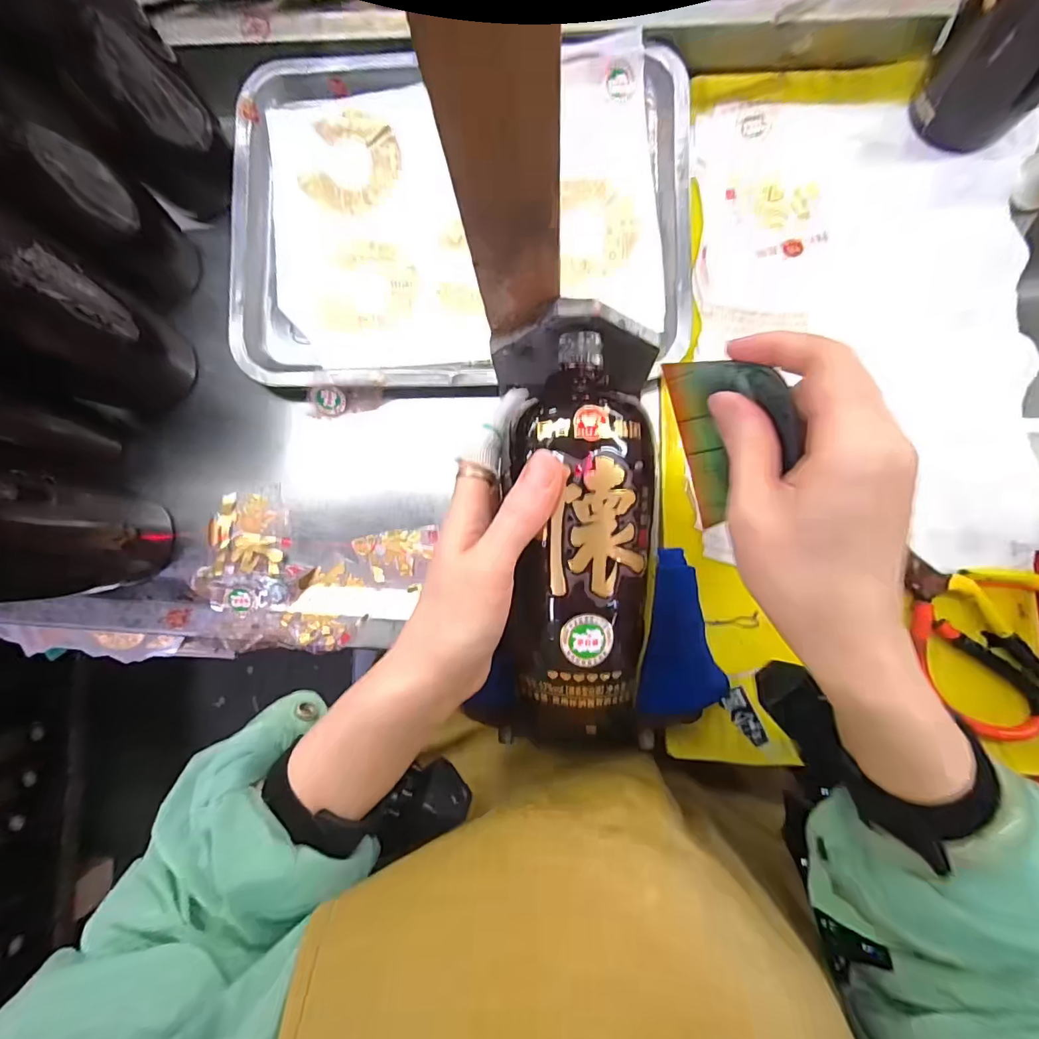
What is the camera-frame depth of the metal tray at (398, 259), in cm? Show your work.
Edge pixels: (232, 209), (688, 209)
Real size parallel to the image plane ≈ 35.4 cm
Size in pixels = 688 − 232 = 456 px
Focal length ≈ 490 px
Distance from the camera = focal length × real size / size in pixels = 490 × 35.4 / 456 = 38.0 cm
